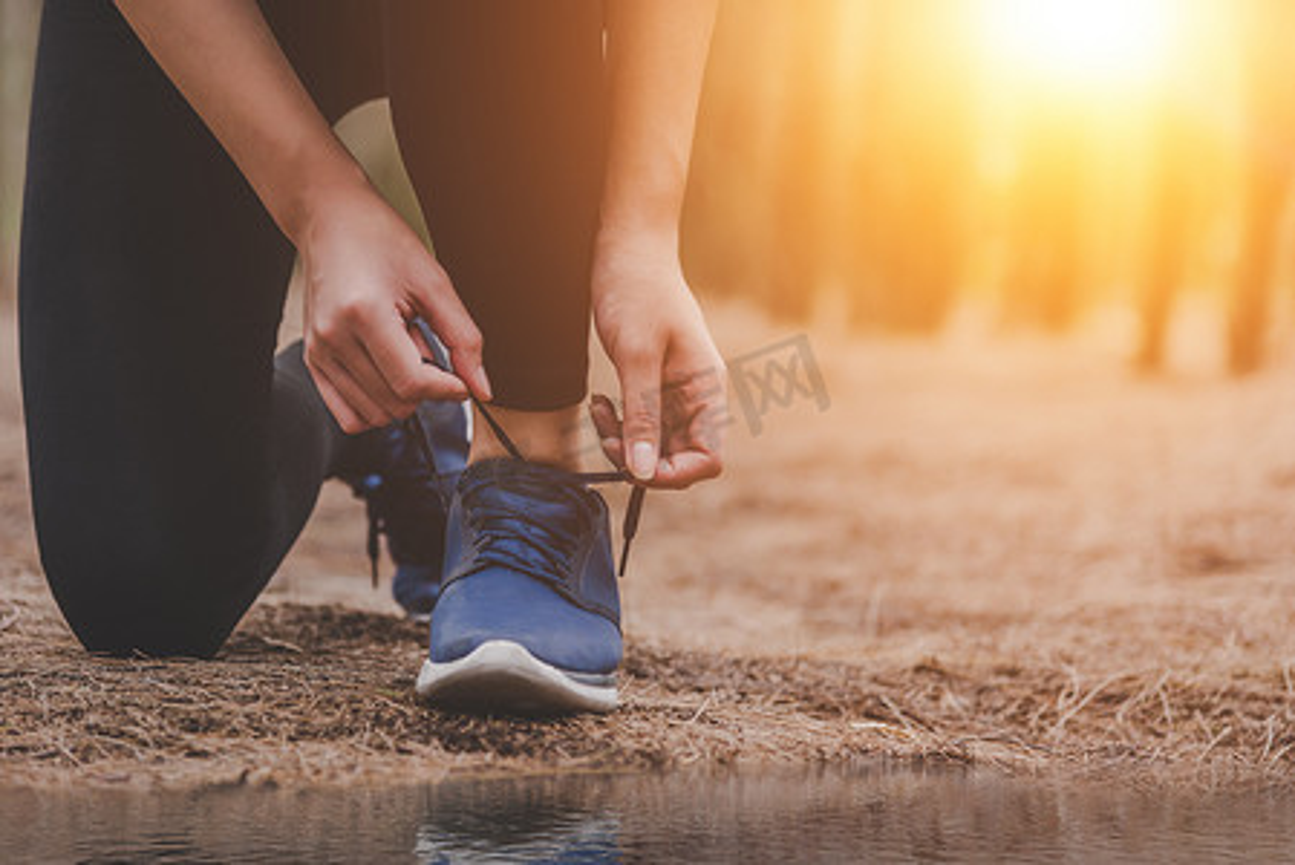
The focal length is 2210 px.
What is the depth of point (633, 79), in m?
1.16
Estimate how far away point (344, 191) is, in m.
1.07
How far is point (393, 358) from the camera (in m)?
1.01
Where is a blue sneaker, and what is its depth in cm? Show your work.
Position in the image: (526, 595)
Endpoints: (517, 713), (535, 465)
Span in the image = sqrt((535 - 517)**2 + (713 - 465)**2) = 249 px
Actual span ~ 12.8 cm
Distance = focal length * actual span / span in the image = 2210 * 12.8 / 249 = 113.6 cm
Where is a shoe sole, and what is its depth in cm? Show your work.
Position in the image: (511, 684)
Endpoints: (419, 676), (615, 693)
Span in the image = sqrt((615 - 419)**2 + (693 - 676)**2) = 197 px
Actual span ~ 9.6 cm
Distance = focal length * actual span / span in the image = 2210 * 9.6 / 197 = 107.7 cm
